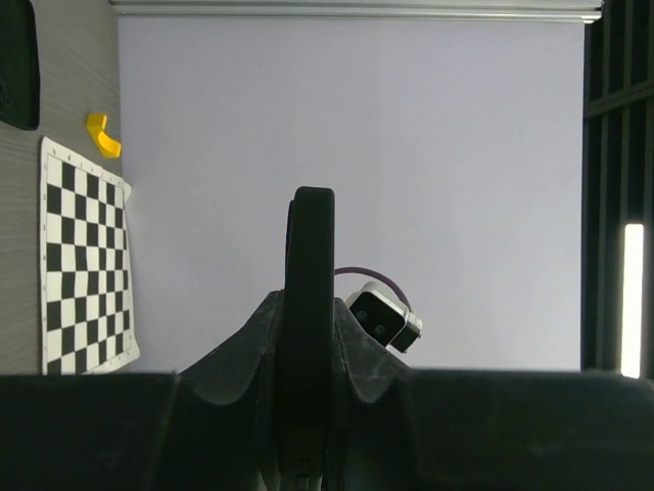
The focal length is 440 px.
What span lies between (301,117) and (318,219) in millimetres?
789

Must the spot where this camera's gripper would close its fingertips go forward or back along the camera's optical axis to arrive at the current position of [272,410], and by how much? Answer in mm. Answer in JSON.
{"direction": "back", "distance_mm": 59}

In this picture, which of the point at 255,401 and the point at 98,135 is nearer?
the point at 255,401

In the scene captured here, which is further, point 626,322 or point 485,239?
point 626,322

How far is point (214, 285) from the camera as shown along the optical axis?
2.863 ft

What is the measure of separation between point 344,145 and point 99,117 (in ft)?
1.45

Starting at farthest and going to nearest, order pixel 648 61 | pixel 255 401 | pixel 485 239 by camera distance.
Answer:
pixel 648 61, pixel 485 239, pixel 255 401

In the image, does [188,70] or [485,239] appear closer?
[188,70]

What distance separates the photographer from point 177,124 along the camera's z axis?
2.776 feet

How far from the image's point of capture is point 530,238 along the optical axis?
0.93 meters

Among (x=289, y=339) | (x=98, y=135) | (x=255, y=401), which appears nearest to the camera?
(x=255, y=401)

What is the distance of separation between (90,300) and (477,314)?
0.73 meters

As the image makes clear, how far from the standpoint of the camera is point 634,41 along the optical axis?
2340mm

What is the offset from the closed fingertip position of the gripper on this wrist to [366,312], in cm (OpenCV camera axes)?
(3.9, 3.4, 20.0)

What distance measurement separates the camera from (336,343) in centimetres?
9.6

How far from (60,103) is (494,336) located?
883mm

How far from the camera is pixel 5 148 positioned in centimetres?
45.6

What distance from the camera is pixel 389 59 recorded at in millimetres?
881

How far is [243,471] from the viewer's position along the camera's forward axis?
6.1 centimetres

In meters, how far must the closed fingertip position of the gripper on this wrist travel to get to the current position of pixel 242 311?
0.76

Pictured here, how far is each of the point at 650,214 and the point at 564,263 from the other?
1.69 m

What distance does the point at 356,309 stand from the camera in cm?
35.0

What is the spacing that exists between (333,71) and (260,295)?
1.534 feet

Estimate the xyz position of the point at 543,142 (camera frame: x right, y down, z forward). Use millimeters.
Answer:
(446, -212, 924)

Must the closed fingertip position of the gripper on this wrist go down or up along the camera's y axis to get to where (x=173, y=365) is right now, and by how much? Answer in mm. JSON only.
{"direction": "down", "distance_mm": 223}

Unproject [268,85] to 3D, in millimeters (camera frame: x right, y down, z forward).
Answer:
(-116, -313, 860)

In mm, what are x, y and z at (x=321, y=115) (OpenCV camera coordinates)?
(-12, -258, 874)
